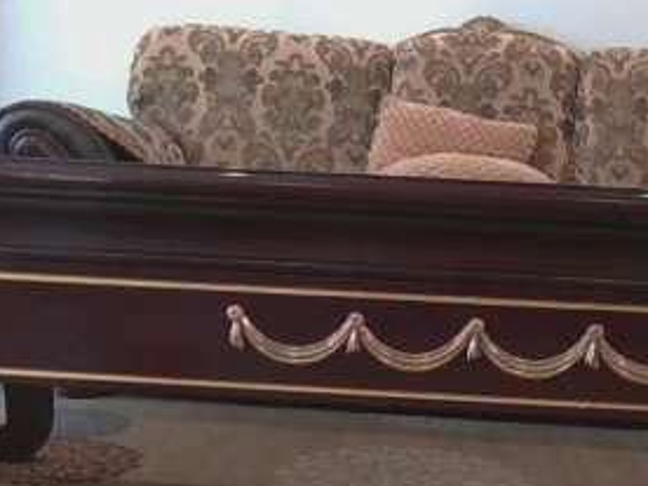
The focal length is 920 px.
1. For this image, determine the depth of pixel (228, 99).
About 271.7 centimeters
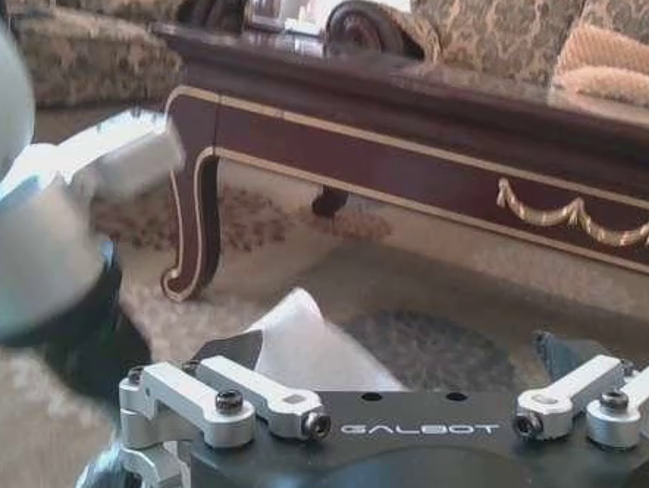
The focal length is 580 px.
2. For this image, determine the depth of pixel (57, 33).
About 125.8 centimeters
